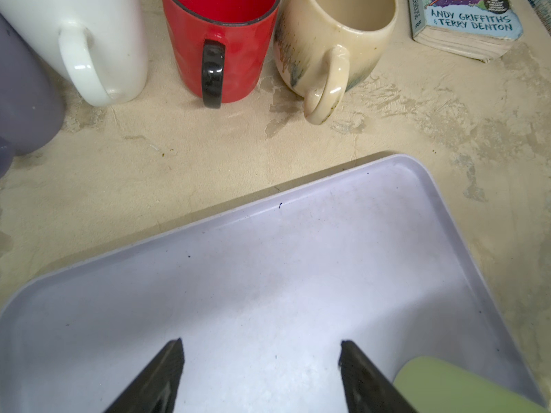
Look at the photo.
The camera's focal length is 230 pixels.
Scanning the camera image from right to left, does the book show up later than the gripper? no
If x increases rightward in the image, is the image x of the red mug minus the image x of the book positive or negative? negative
